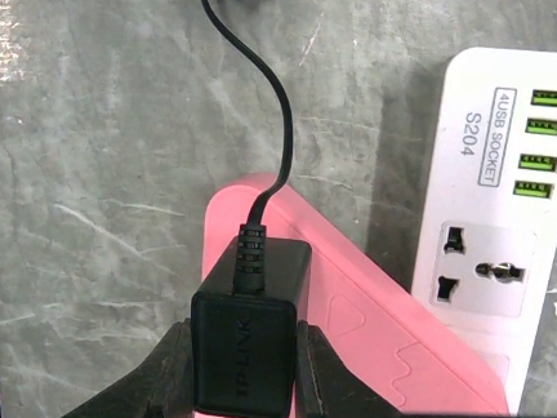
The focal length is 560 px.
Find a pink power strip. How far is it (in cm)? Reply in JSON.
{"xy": [395, 346], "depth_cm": 19.5}
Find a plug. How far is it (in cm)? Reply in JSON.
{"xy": [243, 321], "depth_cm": 13.3}
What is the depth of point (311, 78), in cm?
21.7
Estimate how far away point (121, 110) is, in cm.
21.0
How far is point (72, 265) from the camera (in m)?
0.23
